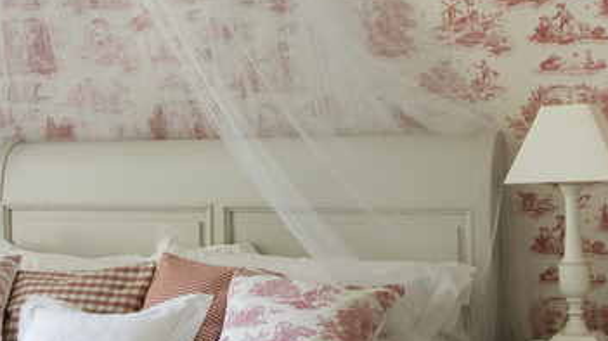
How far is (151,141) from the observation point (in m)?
3.98

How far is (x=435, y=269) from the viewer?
3.52 meters

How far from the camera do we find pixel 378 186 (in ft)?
11.4

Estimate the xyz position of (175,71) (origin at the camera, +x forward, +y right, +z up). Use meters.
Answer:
(3.57, -0.37, 0.28)

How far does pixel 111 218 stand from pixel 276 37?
1.04 metres

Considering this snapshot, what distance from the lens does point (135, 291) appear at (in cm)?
360

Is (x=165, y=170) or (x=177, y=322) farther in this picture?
(x=165, y=170)

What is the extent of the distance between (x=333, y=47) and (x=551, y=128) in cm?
64

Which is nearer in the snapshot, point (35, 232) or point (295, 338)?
point (295, 338)

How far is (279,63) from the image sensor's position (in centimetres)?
339

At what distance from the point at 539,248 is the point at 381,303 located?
846mm

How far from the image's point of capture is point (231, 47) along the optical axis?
3.36 meters

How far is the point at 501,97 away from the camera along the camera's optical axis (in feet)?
12.8

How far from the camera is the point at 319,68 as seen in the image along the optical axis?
3.44 metres

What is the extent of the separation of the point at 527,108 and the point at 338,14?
737 millimetres

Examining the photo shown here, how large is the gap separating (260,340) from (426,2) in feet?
4.45

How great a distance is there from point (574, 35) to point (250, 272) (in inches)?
49.4

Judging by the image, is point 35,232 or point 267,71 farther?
point 35,232

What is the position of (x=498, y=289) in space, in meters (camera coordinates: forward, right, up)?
(3.76, 0.58, -0.35)

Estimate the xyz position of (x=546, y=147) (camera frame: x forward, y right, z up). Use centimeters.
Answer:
(347, 67, 6)

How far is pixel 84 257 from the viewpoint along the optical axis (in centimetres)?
409
